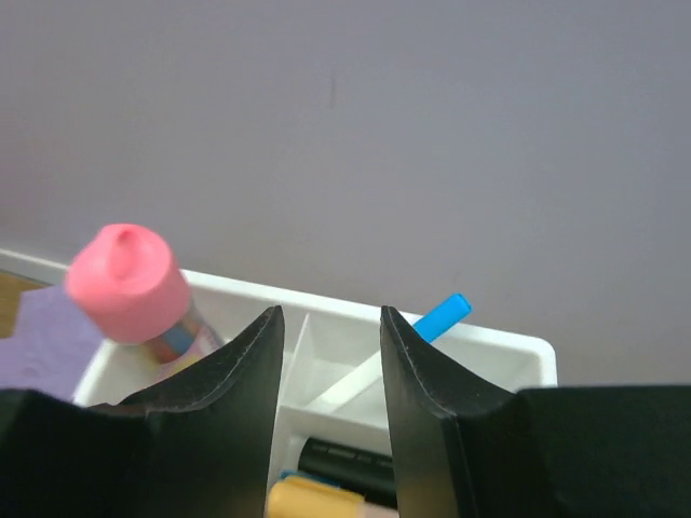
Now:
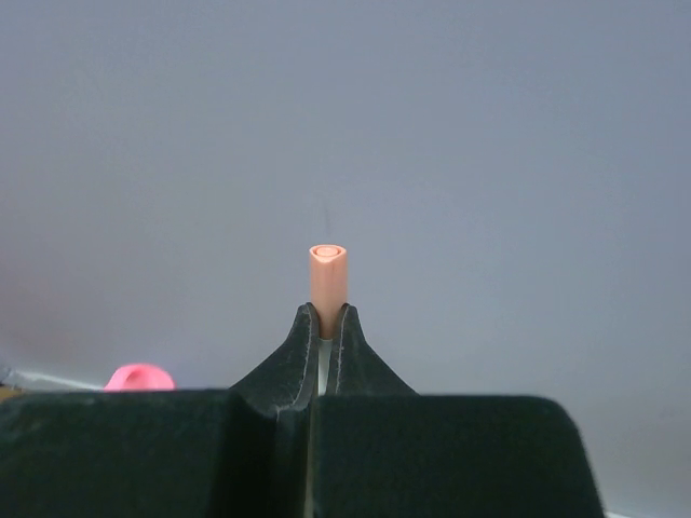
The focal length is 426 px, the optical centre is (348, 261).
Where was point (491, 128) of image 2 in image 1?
out of view
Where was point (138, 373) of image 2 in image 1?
[128, 233]
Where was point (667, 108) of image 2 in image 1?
out of view
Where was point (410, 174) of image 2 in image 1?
[450, 41]
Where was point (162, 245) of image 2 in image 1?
[131, 97]
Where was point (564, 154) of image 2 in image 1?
[631, 39]
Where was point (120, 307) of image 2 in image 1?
[74, 169]
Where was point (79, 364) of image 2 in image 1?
[21, 231]
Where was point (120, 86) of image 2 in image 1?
out of view
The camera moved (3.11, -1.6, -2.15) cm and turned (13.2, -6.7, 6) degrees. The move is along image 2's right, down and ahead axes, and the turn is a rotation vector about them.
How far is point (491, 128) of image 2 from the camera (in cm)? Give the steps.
In image 1: out of view, so can't triangulate
Estimated depth ≈ 21.7 cm
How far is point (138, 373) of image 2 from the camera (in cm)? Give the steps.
In image 1: (128, 233)
Lens distortion: small
Corrected for the turn = (128, 233) rotated by (-13.2, 6.7, -6) degrees = (188, 351)
Disparity in x = 188 - 138 = 50 px
Pixels from centre = 188 - 348 = -160 px
Depth = (focal length × move right - pixels from centre × move ahead) / disparity = (426 × 3.11 - (-160) × (-2.15)) / 50 = (1324.86 - 344) / 50 = 980.86 / 50 = 19.6 cm
